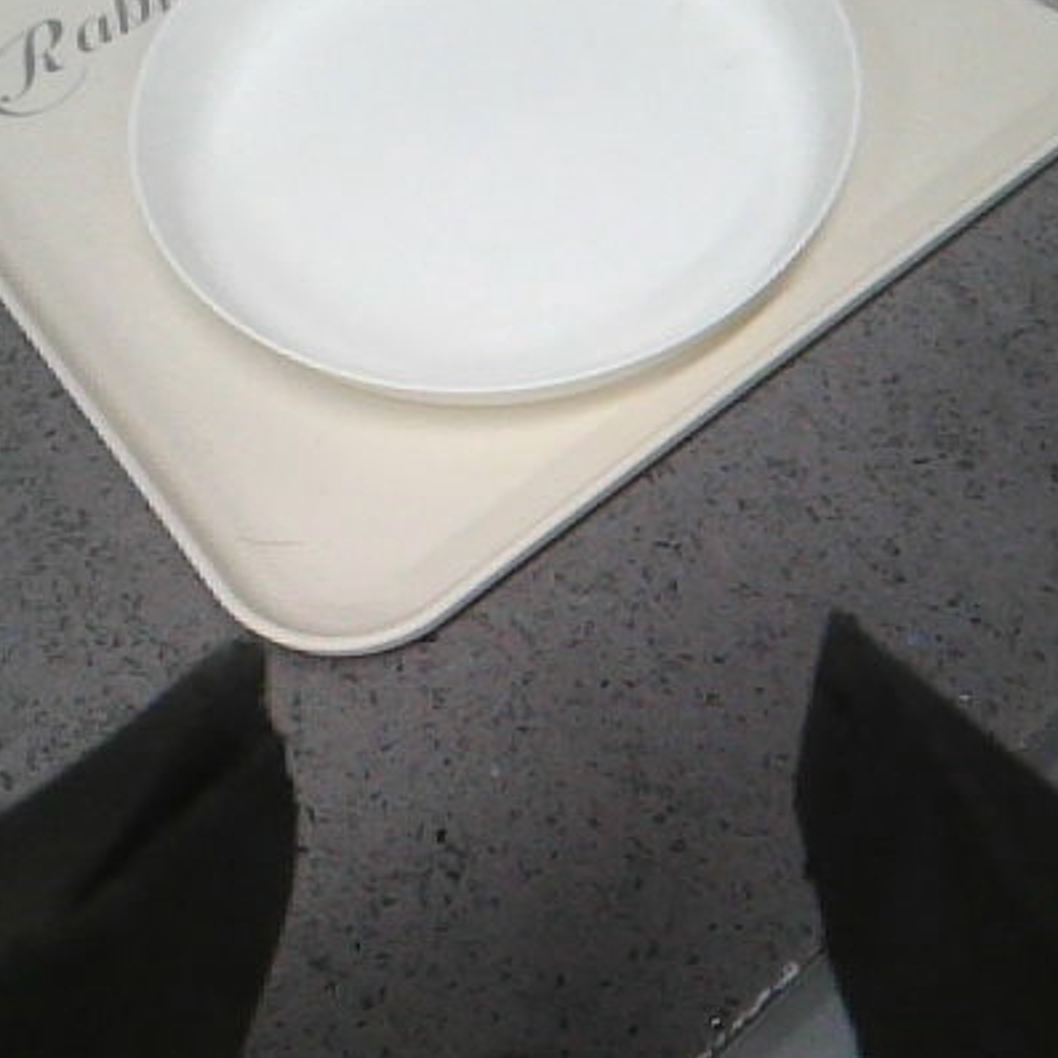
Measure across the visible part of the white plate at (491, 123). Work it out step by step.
True span ≈ 18.1 cm
Edges: (134, 129), (856, 129)
Span in the image = 856 - 134 = 722 px
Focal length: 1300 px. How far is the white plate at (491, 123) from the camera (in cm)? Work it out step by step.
Depth = focal length · true span / span in the image = 1300 · 18.1 / 722 = 32.6 cm
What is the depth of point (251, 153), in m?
0.346
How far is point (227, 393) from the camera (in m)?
0.313
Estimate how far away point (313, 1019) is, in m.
0.244
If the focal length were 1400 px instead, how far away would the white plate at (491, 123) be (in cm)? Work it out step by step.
Depth = focal length · true span / span in the image = 1400 · 18.1 / 722 = 35.1 cm
